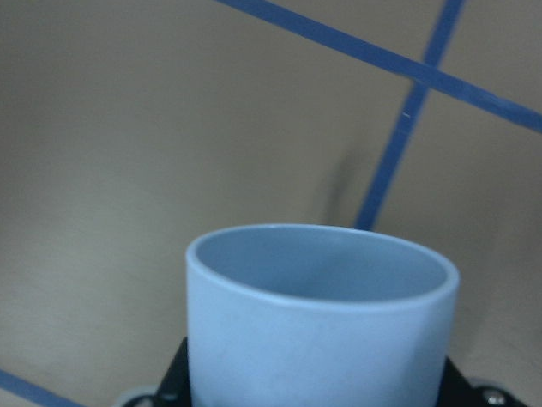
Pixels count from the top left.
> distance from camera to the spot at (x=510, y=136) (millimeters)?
207
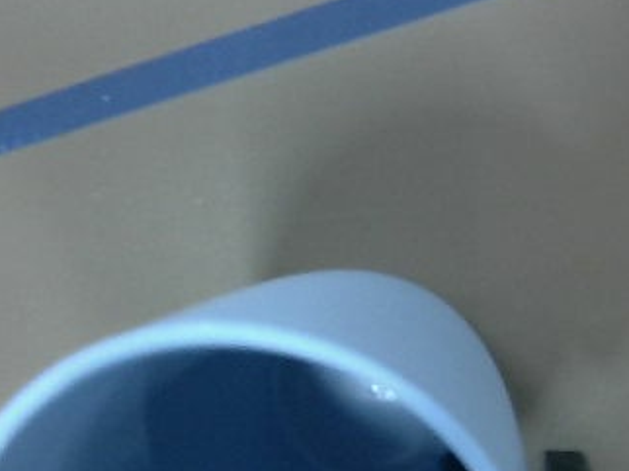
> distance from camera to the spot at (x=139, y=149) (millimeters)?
219
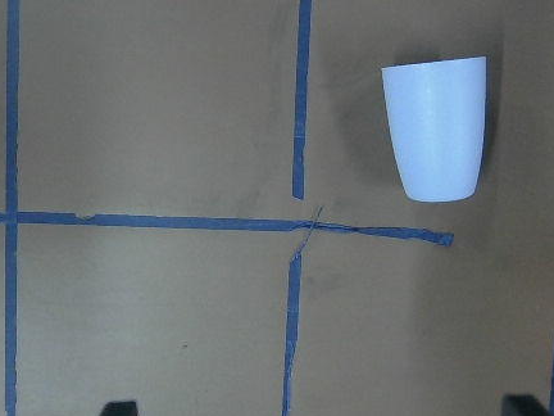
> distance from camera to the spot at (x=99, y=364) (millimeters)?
521
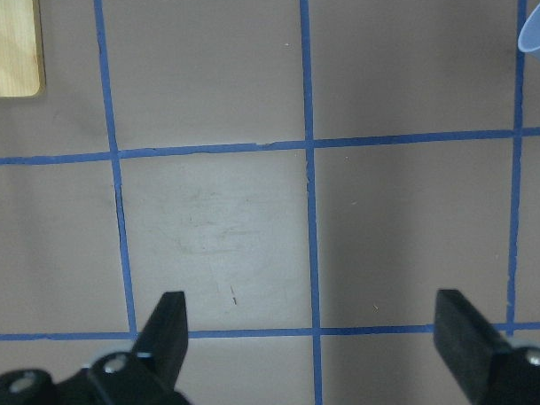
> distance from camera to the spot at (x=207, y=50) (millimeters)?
480
